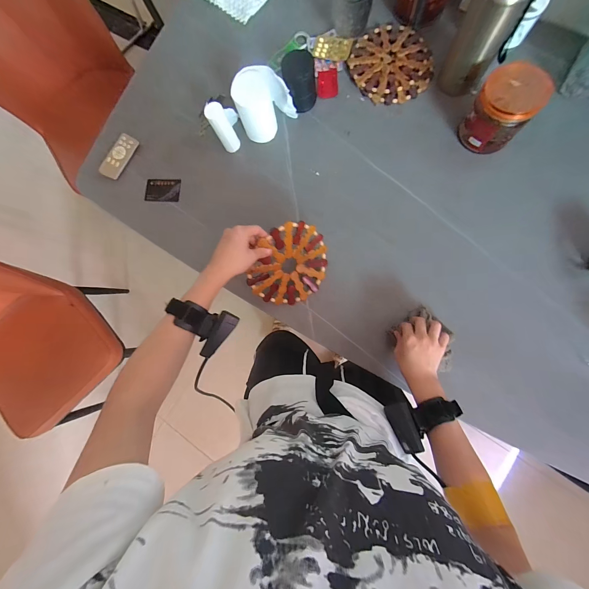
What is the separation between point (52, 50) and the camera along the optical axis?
848mm

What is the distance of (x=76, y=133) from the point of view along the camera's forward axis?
97.8cm

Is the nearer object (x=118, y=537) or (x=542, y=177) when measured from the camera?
(x=118, y=537)

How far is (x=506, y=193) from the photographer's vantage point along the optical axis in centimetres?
57.8

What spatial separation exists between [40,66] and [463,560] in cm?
146.7

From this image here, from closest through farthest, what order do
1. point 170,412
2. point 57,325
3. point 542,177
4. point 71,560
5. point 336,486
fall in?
point 71,560, point 336,486, point 542,177, point 57,325, point 170,412

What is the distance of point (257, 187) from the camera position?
0.587 m

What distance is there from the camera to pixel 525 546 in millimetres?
1394

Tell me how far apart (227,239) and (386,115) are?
44.6 centimetres

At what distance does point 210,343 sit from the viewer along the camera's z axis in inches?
14.88

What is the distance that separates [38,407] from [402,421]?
3.706 ft

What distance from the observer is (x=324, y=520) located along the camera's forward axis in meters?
0.181

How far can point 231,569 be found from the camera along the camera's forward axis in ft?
0.497

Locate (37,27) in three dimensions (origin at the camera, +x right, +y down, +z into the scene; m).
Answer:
(-0.774, -0.803, 0.806)

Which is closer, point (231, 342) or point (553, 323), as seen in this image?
point (553, 323)

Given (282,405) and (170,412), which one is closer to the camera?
(282,405)

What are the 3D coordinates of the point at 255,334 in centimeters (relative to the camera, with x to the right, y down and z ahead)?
(-17.7, 18.2, 122.6)

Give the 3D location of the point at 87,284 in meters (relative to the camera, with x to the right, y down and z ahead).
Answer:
(-1.038, -0.049, 1.347)

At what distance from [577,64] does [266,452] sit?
836mm

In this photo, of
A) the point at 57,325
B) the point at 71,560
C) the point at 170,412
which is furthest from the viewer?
the point at 170,412

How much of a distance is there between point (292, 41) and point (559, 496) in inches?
80.29

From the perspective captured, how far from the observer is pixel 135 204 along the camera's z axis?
602 mm

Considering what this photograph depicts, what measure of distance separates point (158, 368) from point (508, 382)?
2.480 ft
